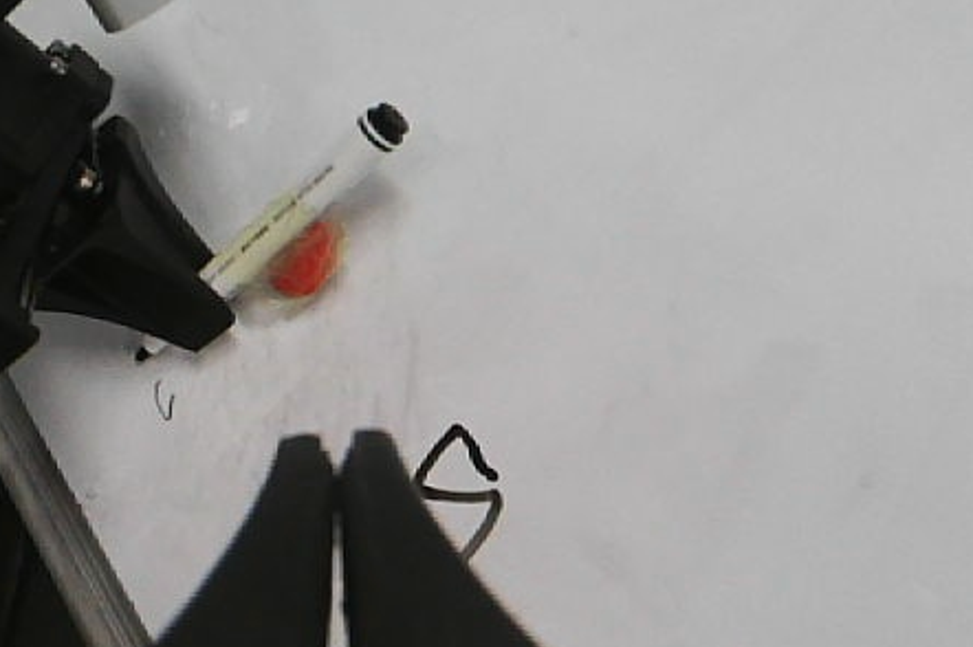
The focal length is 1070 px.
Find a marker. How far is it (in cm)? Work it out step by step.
Location: (384, 128)
Edge pixels: (213, 290), (399, 112)
Size in the image = √((399 − 213)² + (290 − 112)²) = 257 px
True size ≈ 9.0 cm
Distance = focal length × true size / size in the image = 1070 × 9.0 / 257 = 37.5 cm
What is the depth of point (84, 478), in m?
0.40
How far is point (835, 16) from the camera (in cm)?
33.4
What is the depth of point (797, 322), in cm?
31.3
